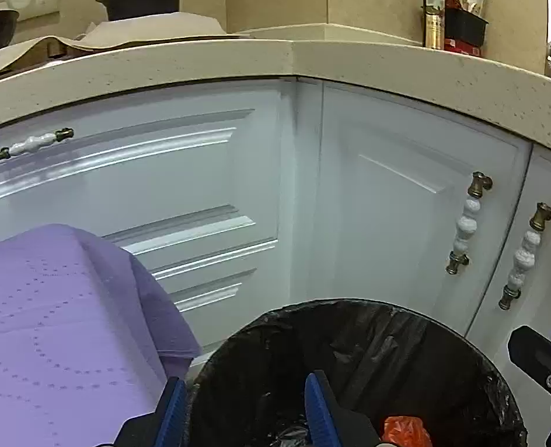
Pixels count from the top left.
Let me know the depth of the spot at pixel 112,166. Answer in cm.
49.2
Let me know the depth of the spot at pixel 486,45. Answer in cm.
73.9
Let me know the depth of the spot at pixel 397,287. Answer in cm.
48.8
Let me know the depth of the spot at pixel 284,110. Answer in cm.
59.9
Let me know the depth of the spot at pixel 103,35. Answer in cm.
52.3
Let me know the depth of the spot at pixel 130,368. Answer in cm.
17.9
